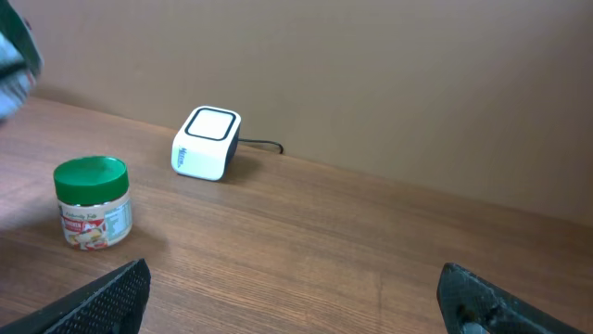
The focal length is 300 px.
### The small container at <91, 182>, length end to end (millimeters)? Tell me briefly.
The overall length of the small container at <91, 182> works out to 99mm.

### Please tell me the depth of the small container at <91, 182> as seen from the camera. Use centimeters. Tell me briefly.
The camera is separated from the small container at <91, 182> by 29.5cm.

